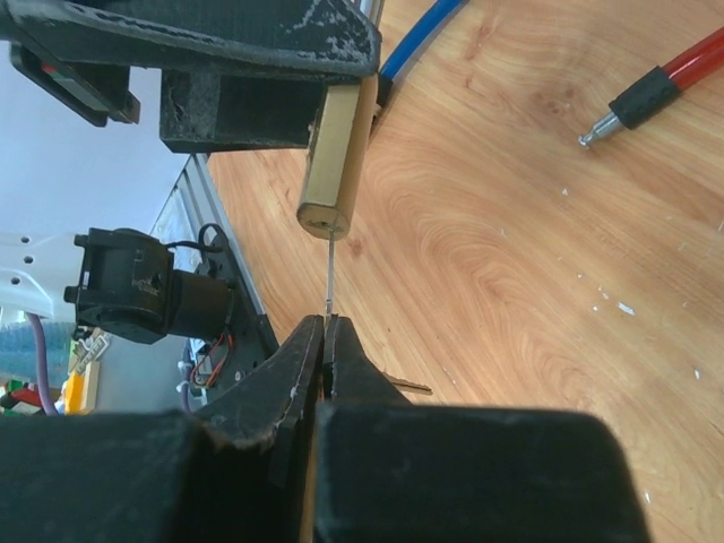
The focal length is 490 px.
<question>Range to the spot at <10, 217>?
A: 0.230 m
B: 0.635 m
C: 1.055 m
D: 0.382 m</question>
<answer>B</answer>
<question>Find the distance between the spot at <194, 175> and the spot at <10, 217>.
A: 0.139 m
B: 0.840 m
C: 0.253 m
D: 0.461 m</question>
<answer>C</answer>
<question>Of the spot at <188, 402> and the spot at <630, 190>, which sits deeper in the scene?
A: the spot at <630, 190>
B: the spot at <188, 402></question>
<answer>B</answer>
<question>Camera-to-spot at <552, 57> range?
A: 0.031 m
B: 0.137 m
C: 0.287 m
D: 0.065 m</question>
<answer>C</answer>
<question>Depth-wise, which is further back, the spot at <324, 118> or the spot at <194, 175>?
A: the spot at <194, 175>
B: the spot at <324, 118></question>
<answer>A</answer>
